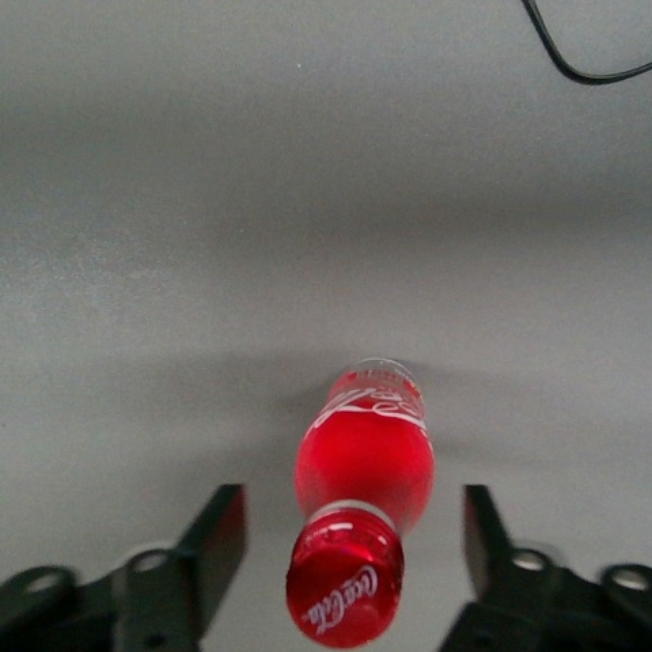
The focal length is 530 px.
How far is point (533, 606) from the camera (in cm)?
8.8
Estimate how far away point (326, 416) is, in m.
0.179
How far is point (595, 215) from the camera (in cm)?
28.2
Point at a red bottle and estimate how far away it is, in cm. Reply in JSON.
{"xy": [366, 455], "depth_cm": 15.9}
